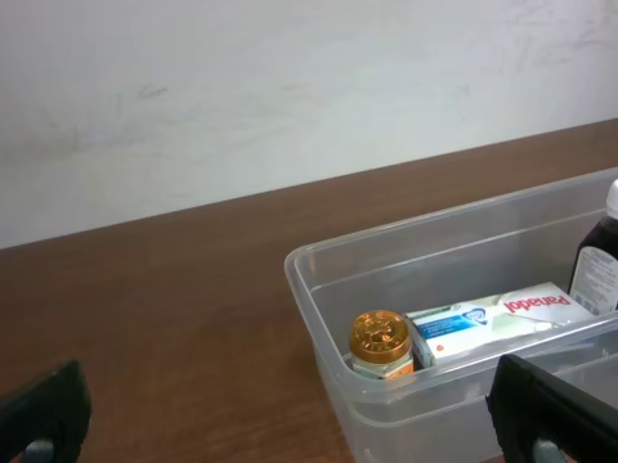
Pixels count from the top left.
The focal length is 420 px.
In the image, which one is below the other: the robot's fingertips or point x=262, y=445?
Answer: point x=262, y=445
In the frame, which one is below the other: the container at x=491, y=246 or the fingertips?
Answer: the fingertips
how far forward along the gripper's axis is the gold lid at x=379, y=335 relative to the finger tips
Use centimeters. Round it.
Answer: 15 centimeters
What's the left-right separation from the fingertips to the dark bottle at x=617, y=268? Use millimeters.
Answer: right 219 millimeters
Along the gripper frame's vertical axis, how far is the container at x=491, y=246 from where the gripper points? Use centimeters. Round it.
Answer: down 8 centimeters
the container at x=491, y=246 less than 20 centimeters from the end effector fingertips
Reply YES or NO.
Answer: NO
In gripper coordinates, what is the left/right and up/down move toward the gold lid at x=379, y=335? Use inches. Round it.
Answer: right 2 inches, then down 4 inches
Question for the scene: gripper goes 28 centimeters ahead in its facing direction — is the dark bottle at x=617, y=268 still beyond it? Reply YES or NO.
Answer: NO
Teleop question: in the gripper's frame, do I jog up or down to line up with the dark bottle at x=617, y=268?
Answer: down
